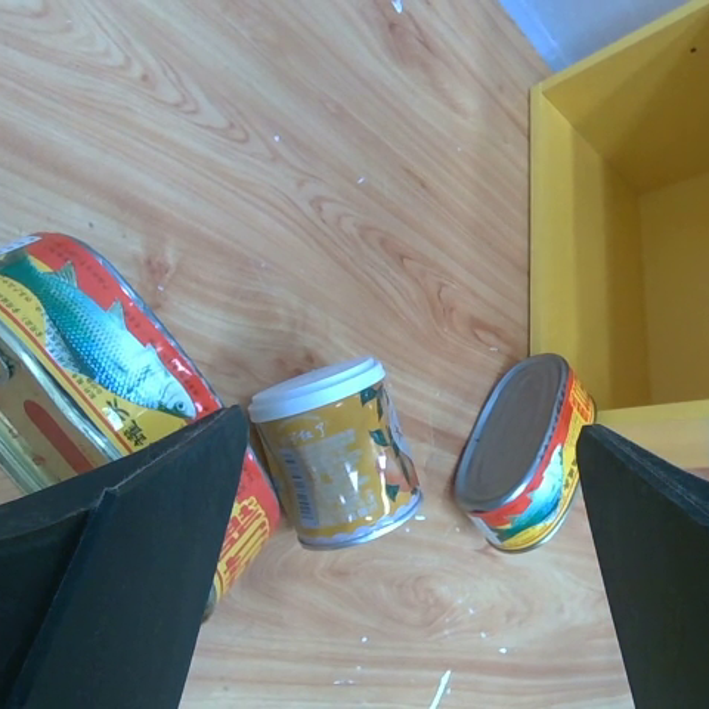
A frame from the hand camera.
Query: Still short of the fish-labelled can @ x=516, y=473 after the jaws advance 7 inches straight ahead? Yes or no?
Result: no
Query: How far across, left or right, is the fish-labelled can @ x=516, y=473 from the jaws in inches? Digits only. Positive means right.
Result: 2.5
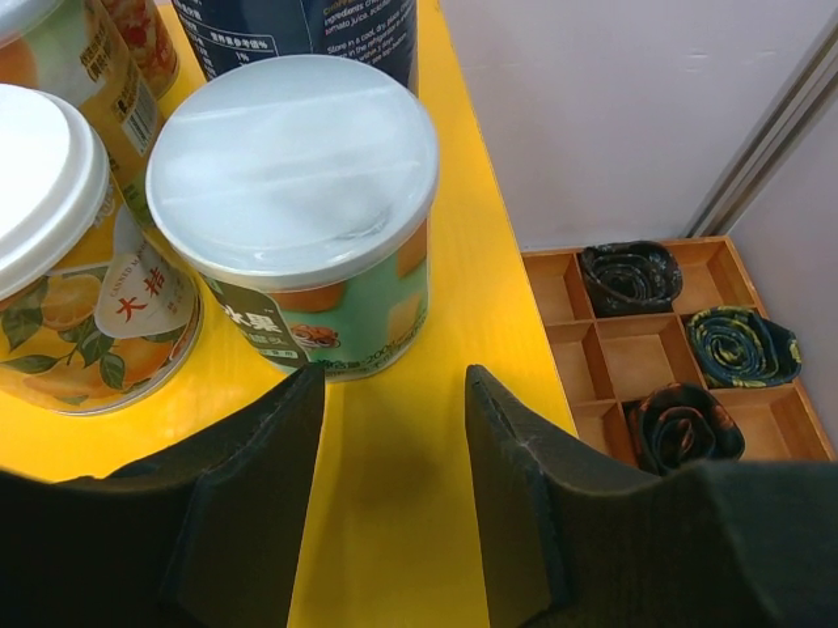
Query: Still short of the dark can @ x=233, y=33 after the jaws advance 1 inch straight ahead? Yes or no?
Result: yes
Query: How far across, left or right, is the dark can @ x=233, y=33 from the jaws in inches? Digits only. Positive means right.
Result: -1.6
